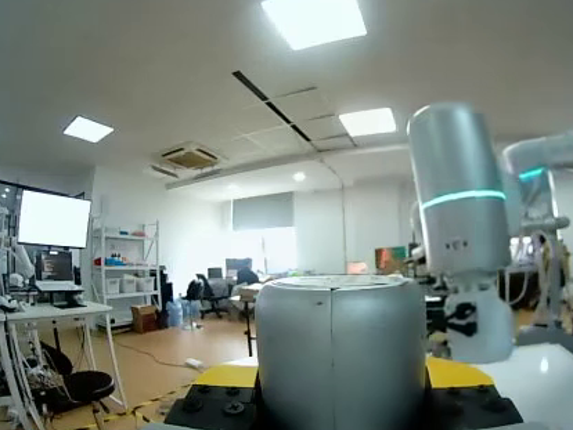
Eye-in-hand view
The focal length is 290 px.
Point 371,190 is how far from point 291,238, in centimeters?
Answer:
165 centimeters
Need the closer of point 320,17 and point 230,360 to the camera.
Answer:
point 320,17
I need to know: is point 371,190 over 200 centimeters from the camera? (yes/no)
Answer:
yes
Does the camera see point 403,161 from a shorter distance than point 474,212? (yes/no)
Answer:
no
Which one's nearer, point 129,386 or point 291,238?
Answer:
point 129,386
